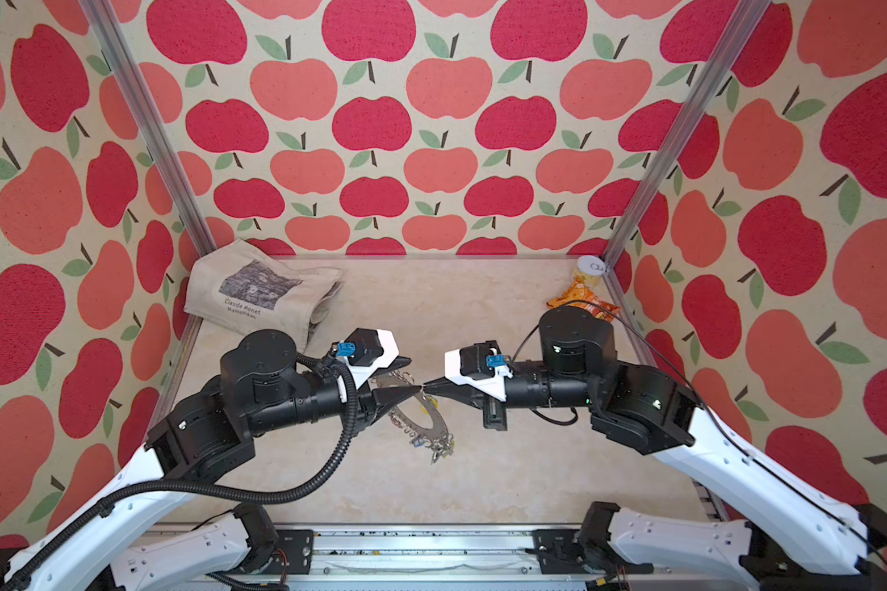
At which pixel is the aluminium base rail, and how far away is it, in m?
(457, 571), 0.736 m
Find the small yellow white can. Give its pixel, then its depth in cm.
(589, 267), 113.7 cm
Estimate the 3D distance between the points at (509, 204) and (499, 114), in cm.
26.0
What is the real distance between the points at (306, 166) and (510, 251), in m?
0.636
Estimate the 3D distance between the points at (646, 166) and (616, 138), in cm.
12.2
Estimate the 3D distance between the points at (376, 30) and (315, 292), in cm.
59.6
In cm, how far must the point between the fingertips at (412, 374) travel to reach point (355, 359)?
13.7
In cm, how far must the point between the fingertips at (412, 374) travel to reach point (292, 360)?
18.6
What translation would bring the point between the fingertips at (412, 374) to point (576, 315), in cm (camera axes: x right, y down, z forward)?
16.9, -8.1, -9.2
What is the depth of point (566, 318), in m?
0.444
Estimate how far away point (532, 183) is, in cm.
110.7
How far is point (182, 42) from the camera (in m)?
0.846
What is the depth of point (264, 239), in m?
1.236
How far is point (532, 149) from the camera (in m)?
1.024
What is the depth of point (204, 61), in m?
0.873
